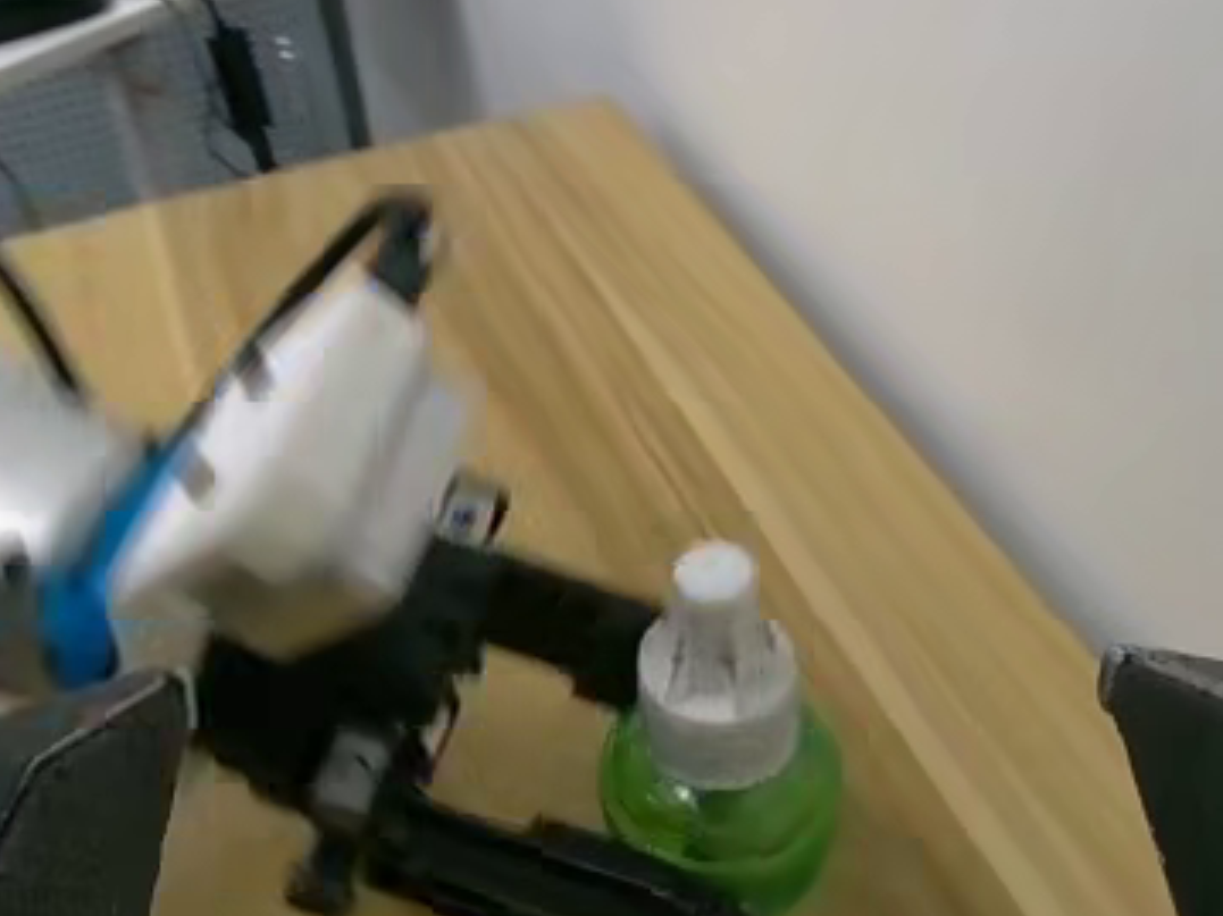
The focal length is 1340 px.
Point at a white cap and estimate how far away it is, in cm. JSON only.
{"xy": [720, 669], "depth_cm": 25.3}
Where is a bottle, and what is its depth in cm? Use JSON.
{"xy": [727, 771], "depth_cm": 26.2}
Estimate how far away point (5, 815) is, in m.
0.07
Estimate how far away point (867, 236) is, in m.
0.41
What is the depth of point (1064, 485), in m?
0.33
